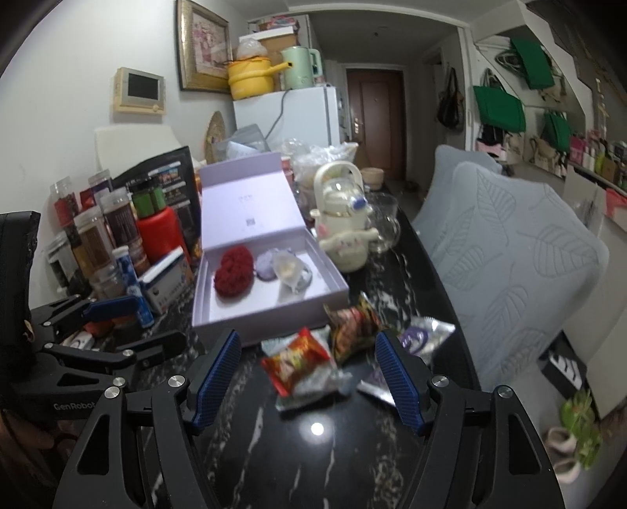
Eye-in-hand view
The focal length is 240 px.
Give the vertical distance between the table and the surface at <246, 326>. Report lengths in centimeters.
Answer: 3.7
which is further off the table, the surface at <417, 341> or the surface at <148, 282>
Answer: surface at <148, 282>
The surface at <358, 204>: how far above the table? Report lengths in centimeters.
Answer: 13.8
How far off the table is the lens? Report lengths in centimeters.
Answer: 26.6
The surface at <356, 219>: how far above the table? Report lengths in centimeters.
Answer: 11.2
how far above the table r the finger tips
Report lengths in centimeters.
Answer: 16.5
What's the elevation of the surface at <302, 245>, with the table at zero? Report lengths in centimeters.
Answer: 1.8
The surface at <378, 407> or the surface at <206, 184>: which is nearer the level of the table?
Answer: surface at <378, 407>
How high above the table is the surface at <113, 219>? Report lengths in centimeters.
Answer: 19.0
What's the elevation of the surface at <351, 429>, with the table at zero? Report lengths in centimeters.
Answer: 0.0
